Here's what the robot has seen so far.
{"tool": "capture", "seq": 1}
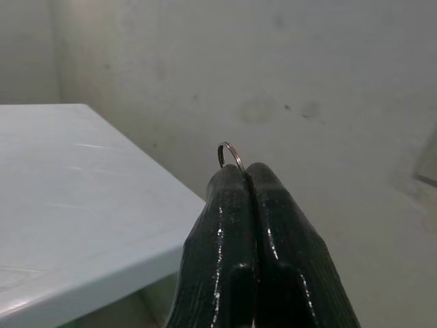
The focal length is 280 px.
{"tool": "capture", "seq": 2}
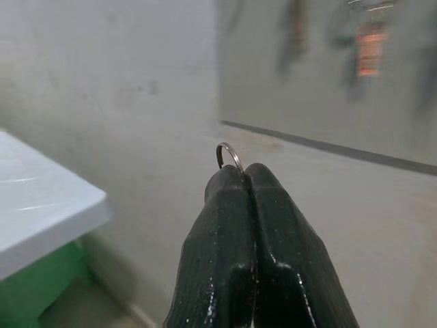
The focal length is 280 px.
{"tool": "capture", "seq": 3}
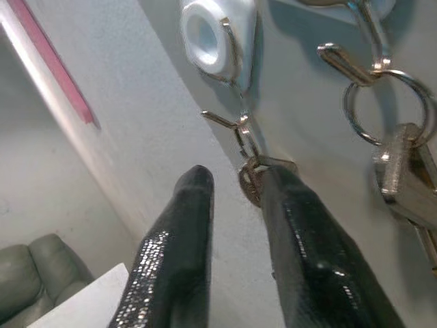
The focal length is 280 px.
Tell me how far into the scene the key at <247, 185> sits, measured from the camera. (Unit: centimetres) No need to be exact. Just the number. 14
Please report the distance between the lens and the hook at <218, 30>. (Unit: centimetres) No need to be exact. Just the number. 10
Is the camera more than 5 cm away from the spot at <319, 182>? Yes.
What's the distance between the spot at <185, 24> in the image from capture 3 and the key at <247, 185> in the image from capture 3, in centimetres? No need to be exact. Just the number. 8
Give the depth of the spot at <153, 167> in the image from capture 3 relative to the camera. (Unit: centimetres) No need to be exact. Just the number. 35
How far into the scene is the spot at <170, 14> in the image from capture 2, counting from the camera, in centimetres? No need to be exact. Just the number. 38
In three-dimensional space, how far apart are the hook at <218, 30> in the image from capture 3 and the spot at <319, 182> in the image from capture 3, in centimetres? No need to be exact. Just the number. 7
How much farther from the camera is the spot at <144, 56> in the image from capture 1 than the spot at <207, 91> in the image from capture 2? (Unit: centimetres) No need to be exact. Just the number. 41
